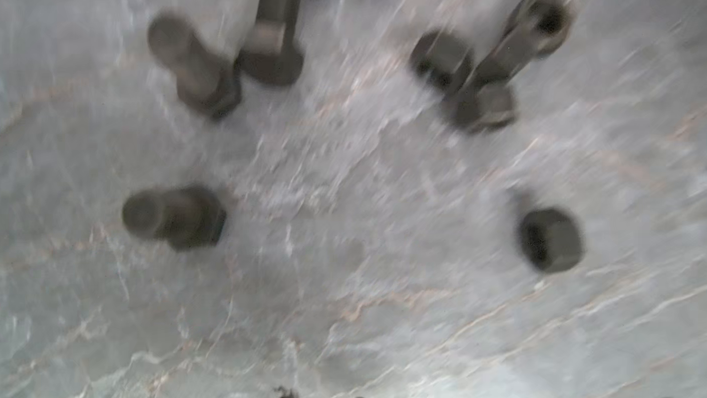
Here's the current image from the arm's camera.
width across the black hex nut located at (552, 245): 2.2cm
